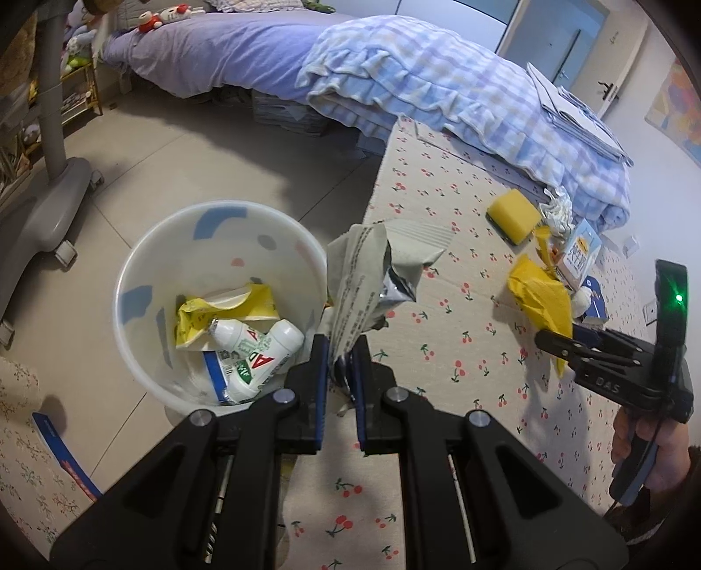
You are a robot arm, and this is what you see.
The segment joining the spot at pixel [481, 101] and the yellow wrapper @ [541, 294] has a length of 33 cm.
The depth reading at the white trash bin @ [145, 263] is 19 cm.
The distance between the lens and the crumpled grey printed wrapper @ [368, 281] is 10 cm.
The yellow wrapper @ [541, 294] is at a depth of 20 cm.
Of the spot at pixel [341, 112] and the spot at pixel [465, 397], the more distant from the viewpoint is the spot at pixel [341, 112].
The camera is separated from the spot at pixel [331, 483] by 13 cm.
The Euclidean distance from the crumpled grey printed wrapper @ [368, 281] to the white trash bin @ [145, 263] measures 20 cm.
